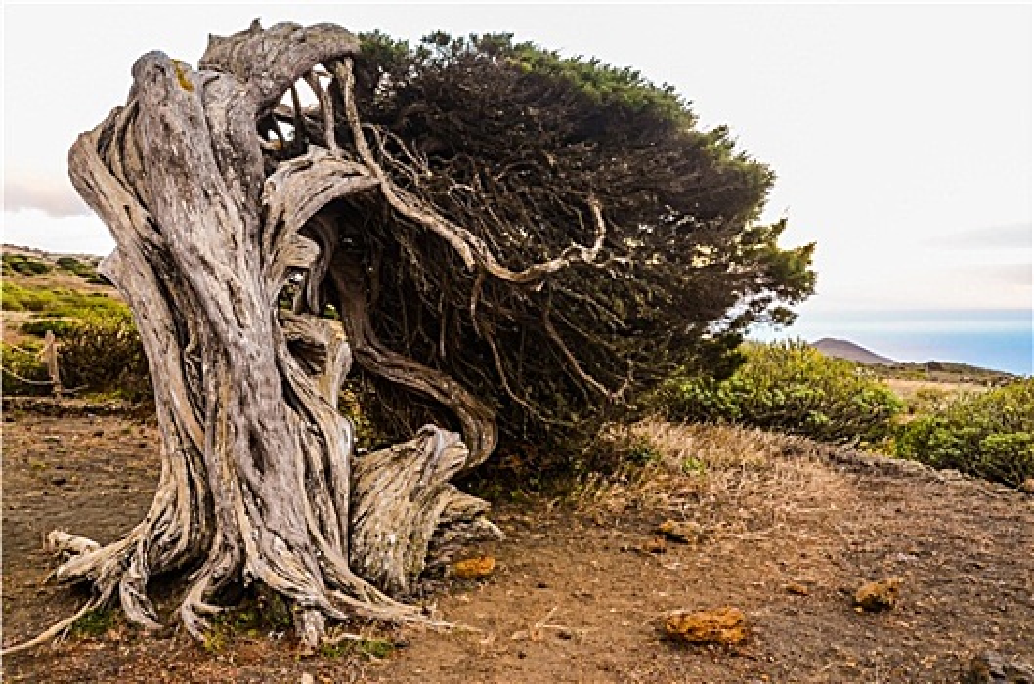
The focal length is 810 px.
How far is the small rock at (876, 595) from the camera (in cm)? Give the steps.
Endpoints: (853, 600), (899, 592)
Real span ≈ 25.1 cm
Span in the image = sqrt((899 - 853)^2 + (600 - 592)^2) = 47 px
Depth = focal length * real span / span in the image = 810 * 25.1 / 47 = 432.6 cm
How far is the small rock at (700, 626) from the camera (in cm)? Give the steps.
Endpoints: (660, 626), (749, 626)
Real span ≈ 40.2 cm
Span in the image = 749 - 660 = 89 px
Depth = focal length * real span / span in the image = 810 * 40.2 / 89 = 365.9 cm
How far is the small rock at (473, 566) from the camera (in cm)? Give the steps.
Endpoints: (450, 571), (496, 565)
Real span ≈ 26.4 cm
Span in the image = sqrt((496 - 450)^2 + (571 - 565)^2) = 46 px
Depth = focal length * real span / span in the image = 810 * 26.4 / 46 = 464.9 cm
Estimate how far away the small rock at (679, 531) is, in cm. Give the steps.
Endpoints: (655, 529), (702, 534)
Real span ≈ 32.1 cm
Span in the image = sqrt((702 - 655)^2 + (534 - 529)^2) = 47 px
Depth = focal length * real span / span in the image = 810 * 32.1 / 47 = 553.2 cm
